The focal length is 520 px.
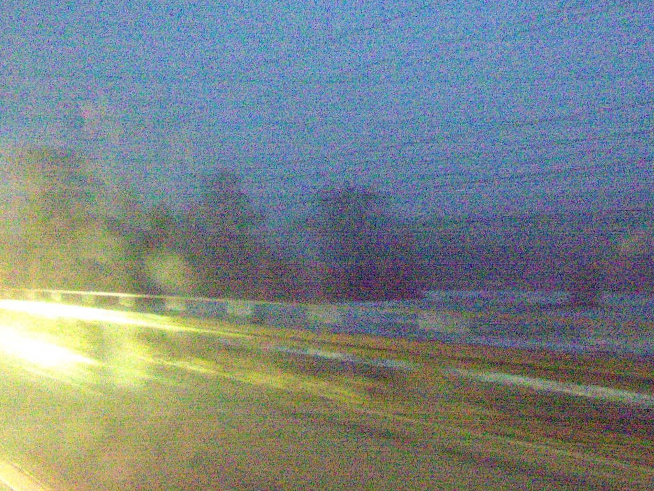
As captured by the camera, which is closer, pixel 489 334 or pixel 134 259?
pixel 489 334

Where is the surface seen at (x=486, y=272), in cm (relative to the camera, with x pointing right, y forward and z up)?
(227, 733, -37)

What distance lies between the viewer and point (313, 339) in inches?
1112

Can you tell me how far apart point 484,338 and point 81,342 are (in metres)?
19.6

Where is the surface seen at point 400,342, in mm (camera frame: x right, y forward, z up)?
(3548, 24921, -4539)

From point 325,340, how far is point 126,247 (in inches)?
2114

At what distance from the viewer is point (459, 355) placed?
22.1 m

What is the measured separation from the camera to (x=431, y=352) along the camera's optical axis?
908 inches

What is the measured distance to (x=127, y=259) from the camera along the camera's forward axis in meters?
77.0

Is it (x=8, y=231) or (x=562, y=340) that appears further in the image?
(x=8, y=231)

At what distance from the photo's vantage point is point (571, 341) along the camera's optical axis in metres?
25.0

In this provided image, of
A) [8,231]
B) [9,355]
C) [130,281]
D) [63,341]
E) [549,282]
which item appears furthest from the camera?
[8,231]

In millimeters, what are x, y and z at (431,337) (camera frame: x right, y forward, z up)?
(5399, 26513, -4599)

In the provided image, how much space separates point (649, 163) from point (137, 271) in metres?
71.7

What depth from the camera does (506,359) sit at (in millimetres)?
20896

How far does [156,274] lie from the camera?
7899 centimetres

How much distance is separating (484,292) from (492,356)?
1552 centimetres

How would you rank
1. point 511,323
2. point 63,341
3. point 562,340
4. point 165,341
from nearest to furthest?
point 165,341
point 63,341
point 562,340
point 511,323

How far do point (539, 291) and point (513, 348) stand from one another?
1713 cm

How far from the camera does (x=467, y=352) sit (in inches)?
877

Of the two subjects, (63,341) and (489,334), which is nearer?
(63,341)

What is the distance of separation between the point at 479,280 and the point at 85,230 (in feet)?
245

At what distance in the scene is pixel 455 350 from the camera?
899 inches
